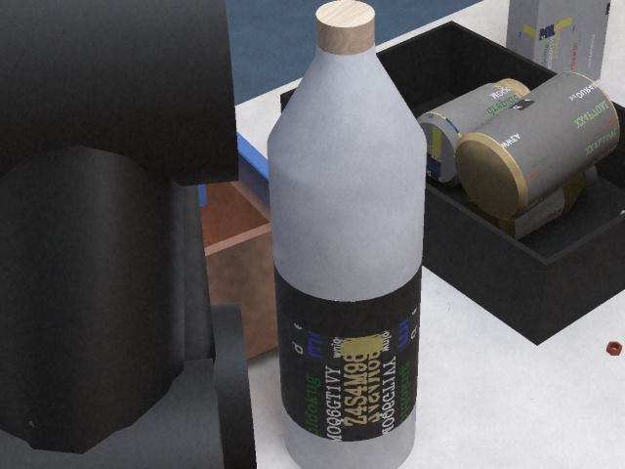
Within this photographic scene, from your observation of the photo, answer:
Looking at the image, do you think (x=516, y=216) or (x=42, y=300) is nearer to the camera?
(x=42, y=300)

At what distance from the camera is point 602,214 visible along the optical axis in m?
0.97

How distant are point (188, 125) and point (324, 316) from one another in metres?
0.34

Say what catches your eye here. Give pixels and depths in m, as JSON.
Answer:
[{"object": "can", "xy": [536, 145], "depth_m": 0.857}]

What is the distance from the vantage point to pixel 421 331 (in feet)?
2.86

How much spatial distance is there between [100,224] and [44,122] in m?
0.03

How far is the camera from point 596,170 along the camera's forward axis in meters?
0.97

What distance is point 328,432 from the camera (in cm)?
73.4

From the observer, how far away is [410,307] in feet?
2.27

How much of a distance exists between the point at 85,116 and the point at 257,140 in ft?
2.44

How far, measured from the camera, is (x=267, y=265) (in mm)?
796

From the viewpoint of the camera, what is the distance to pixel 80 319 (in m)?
0.35

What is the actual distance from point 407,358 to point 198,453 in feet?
1.23

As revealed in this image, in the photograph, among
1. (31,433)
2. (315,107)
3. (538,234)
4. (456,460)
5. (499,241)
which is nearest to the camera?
(31,433)

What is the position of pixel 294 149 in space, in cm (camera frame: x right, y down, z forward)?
(-1.0, -4.5, 62.6)

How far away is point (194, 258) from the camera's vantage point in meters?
0.45

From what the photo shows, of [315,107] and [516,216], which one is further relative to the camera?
[516,216]

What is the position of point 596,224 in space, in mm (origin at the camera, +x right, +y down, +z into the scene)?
(231, -8, 964)
